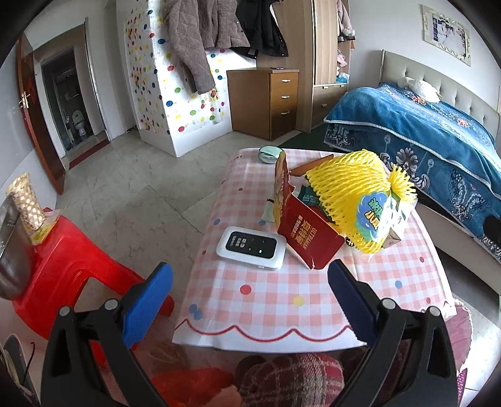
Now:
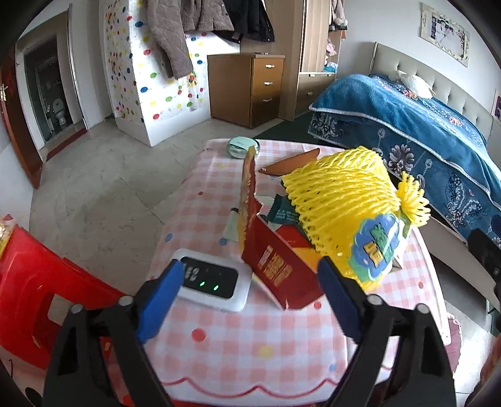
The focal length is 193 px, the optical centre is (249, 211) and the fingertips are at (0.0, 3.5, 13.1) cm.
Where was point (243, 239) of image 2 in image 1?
[279, 216]
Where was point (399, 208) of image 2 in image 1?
[390, 189]
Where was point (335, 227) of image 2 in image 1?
[343, 202]
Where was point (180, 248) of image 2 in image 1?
[229, 226]
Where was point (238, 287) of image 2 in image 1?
[277, 250]
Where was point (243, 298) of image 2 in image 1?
[280, 259]
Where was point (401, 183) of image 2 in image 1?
[392, 172]
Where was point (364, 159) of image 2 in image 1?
[364, 158]
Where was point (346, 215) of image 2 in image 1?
[351, 193]
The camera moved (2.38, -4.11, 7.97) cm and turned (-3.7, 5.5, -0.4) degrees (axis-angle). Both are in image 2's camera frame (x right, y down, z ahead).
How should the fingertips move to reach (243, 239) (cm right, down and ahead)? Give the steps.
In image 1: (279, 216)
Lens distortion: small
Without the rotation = (279, 216) rotated by (3.7, -5.5, 0.4) degrees = (260, 204)
Shift in y = 204 - 239 = -35 px
Pixels from centre = 204 - 211 = -7 px
Depth = (focal length * move down - pixels from centre * move ahead) / shift = (193 * (-4.11) - (-7) * 7.97) / (-35) = (-793.23 - (-55.79)) / (-35) = -737.44 / (-35) = 21.1 cm
Right of the camera = (x - centre x) * depth / focal length = (243 - 249) * 21.1 / 193 = -0.7 cm
Down from the camera = (y - centre y) * depth / focal length = (239 - 211) * 21.1 / 193 = 3.1 cm
Offset = (right, down, depth) - fingertips = (-0.7, 3.1, 21.1) - (0.0, 3.5, 13.1) = (-0.7, -0.4, 8.0) cm
Between the fingers? no
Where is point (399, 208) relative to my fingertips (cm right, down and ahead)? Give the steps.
In image 1: (390, 189)
Lens distortion: too large to triangulate
Depth: about 15.2 cm
Right of the camera: about 15.2 cm
Down from the camera: about -0.3 cm
Offset = (right, down, depth) - fingertips = (15.2, -0.3, 15.2) - (0.0, 3.5, 13.1) = (15.2, -3.8, 2.1) cm
Between the fingers? no
